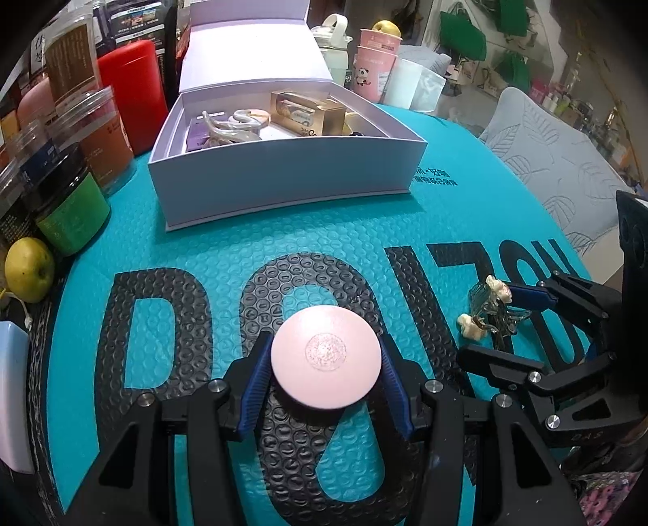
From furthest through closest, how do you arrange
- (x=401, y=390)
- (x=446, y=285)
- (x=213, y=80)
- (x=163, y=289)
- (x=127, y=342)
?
(x=213, y=80), (x=446, y=285), (x=163, y=289), (x=127, y=342), (x=401, y=390)

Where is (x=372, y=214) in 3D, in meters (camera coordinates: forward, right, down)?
(0.197, 0.041, -0.049)

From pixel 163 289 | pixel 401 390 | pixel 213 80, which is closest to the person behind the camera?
pixel 401 390

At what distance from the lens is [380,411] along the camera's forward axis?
0.364 ft

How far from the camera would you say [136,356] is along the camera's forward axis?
4.11 inches

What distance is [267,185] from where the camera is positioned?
0.549ft

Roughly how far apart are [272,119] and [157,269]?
9.98 inches

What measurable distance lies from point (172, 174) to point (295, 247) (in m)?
0.098

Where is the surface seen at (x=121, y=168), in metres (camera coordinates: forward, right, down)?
(0.177, -0.207, -0.108)

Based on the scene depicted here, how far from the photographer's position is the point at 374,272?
0.163 meters

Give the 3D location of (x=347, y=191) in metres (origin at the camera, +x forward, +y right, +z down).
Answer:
(0.201, 0.021, -0.069)

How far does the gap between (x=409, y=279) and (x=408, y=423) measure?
114 millimetres

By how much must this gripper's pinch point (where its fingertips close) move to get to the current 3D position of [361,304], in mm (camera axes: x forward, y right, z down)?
(17, 24, -16)

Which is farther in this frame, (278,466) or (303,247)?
(303,247)

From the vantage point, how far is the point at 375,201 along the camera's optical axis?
21.0cm

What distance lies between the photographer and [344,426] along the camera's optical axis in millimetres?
104

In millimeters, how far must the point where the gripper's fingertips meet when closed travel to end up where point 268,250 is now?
69

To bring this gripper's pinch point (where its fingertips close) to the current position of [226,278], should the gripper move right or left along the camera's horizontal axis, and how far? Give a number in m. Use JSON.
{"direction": "left", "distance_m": 0.059}

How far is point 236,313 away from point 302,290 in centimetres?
4.1

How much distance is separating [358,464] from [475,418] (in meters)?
0.064

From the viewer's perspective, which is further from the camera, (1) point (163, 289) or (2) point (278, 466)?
(1) point (163, 289)

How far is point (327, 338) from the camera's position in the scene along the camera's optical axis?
108mm

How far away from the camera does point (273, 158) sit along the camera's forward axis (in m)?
0.152

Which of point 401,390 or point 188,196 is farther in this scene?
point 188,196

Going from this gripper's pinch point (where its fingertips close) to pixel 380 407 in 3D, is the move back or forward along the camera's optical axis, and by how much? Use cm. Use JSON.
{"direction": "back", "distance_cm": 1.8}

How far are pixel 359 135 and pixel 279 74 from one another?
168mm

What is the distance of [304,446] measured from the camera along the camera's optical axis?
0.096m
